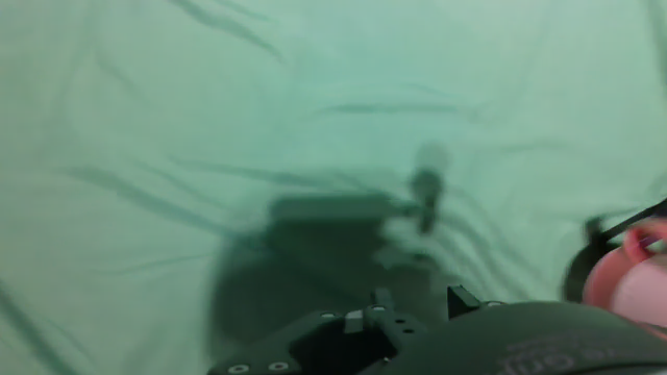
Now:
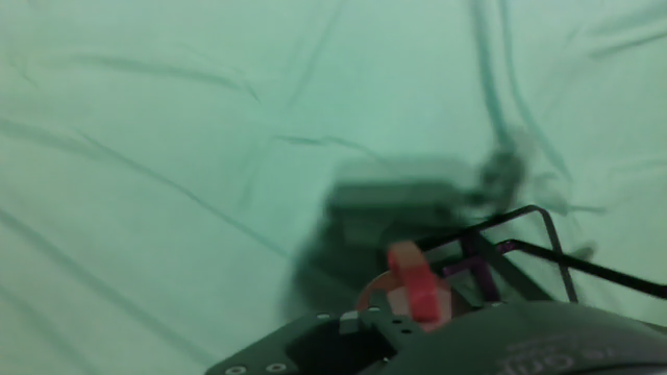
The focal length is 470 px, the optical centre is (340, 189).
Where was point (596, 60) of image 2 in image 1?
out of view
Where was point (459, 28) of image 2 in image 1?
[635, 36]
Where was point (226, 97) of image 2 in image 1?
[447, 122]
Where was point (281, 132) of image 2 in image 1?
[495, 145]
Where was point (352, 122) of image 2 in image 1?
[554, 127]
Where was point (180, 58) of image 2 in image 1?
[407, 96]
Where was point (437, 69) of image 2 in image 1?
[621, 72]
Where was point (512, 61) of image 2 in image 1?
out of view
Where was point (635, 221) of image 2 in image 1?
out of view
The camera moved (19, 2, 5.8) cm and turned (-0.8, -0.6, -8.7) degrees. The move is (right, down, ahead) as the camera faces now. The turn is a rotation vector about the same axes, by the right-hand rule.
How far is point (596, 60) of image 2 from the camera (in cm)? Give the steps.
Match in image 1: out of view, so can't triangulate
Depth ≈ 35.1 cm
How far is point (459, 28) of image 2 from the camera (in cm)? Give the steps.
Match in image 1: (635, 36)
Lens distortion: small
Corrected for the turn = (635, 36) rotated by (0.8, 0.6, 8.7) degrees = (664, 75)
Shift in x = 664 - 459 = 205 px
Pixels from centre = 664 - 340 = 324 px
Depth = (focal length × move right - pixels from centre × move ahead) / shift = (470 × 19 - 324 × 5.8) / 205 = (8930 - 1879.2) / 205 = 7050.8 / 205 = 34.4 cm
